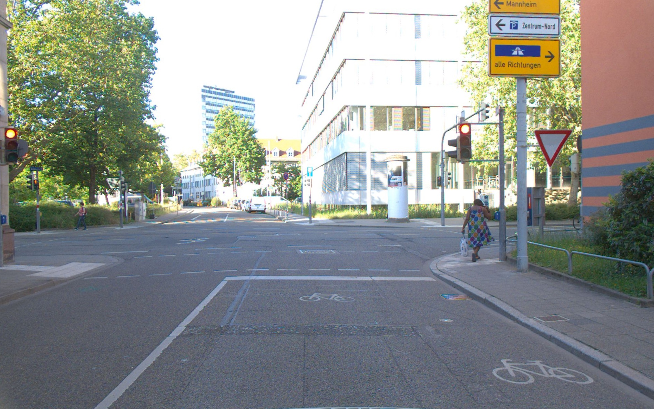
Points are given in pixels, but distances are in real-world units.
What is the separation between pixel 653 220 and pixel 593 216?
2724mm

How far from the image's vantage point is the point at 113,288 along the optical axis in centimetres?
1070

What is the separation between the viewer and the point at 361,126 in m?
51.9

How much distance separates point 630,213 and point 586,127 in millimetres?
8983

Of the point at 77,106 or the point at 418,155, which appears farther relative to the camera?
the point at 418,155

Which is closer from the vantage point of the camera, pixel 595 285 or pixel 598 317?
pixel 598 317

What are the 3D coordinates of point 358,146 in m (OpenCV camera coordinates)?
(2.69, -4.69, 47.05)

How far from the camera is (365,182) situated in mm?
47270

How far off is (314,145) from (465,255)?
61.0m

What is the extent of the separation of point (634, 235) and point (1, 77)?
14.7 metres

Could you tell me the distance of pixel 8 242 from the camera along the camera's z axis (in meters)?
14.3

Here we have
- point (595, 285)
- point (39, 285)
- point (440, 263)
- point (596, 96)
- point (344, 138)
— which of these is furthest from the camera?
point (344, 138)

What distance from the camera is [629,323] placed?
266 inches

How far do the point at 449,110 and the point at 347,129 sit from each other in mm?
9094

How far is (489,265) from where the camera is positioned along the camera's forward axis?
12483mm

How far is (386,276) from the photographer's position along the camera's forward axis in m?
11.7

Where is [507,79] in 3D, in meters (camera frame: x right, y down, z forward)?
(4.24, -2.80, 12.98)

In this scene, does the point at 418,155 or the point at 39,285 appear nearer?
the point at 39,285

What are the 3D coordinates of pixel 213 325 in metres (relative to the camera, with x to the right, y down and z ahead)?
(-1.46, 1.48, 7.19)

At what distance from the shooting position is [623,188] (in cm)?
932

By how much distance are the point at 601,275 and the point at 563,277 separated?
2.54 feet

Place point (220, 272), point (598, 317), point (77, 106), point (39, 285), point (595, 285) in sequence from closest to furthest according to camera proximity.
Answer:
point (598, 317), point (595, 285), point (39, 285), point (220, 272), point (77, 106)

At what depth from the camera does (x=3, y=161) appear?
13.8m
